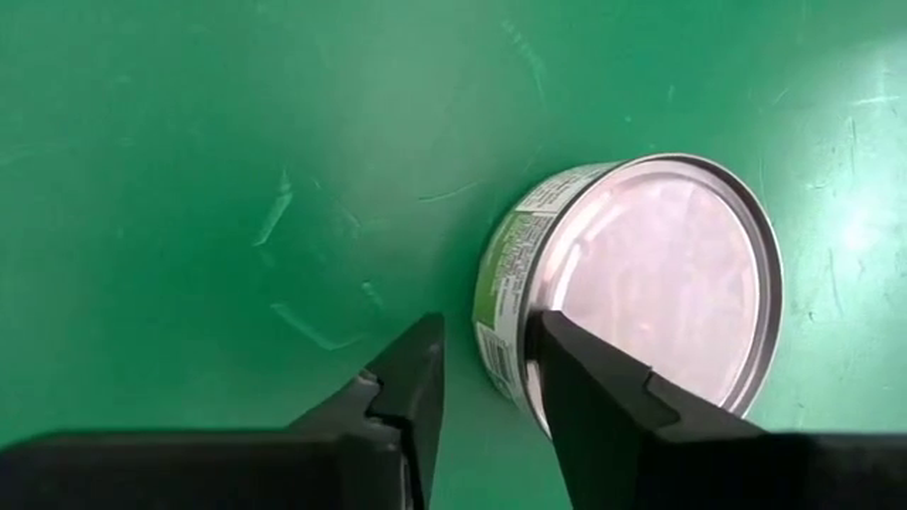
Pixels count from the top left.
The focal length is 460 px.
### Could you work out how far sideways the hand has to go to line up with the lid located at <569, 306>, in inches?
0.6 to the right

